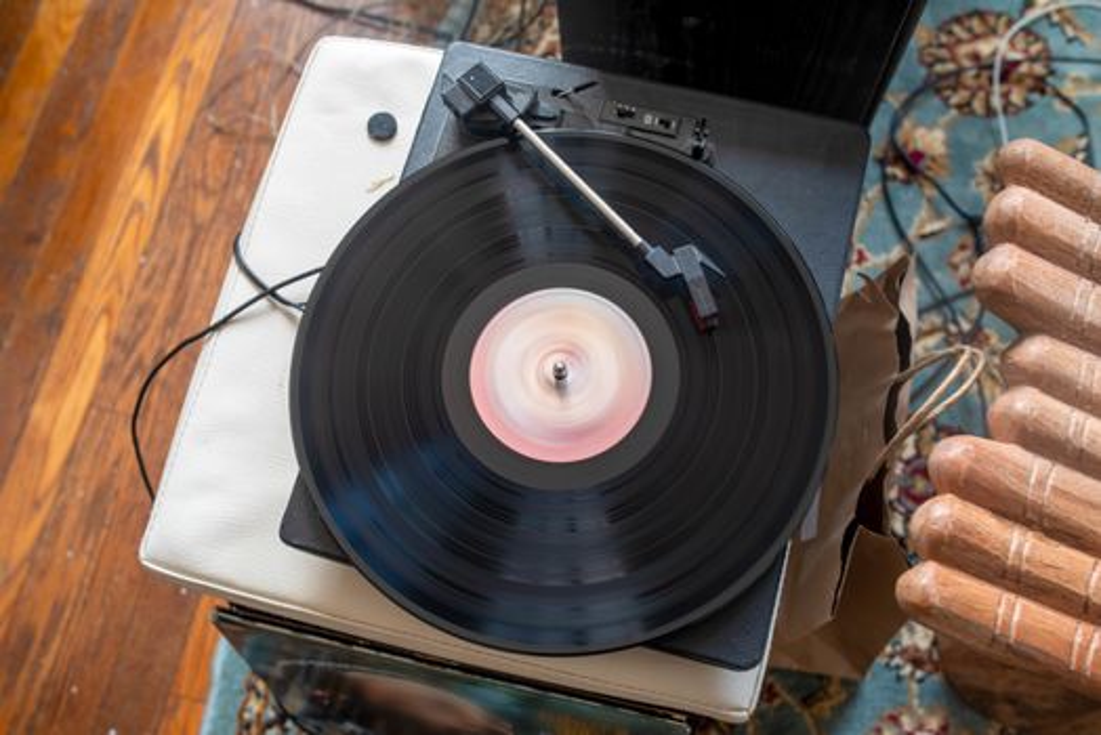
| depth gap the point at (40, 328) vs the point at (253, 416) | 39 centimeters. |
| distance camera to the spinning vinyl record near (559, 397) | 92 centimeters. |
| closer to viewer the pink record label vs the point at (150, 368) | The pink record label. |
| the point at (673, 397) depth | 91 centimeters. |
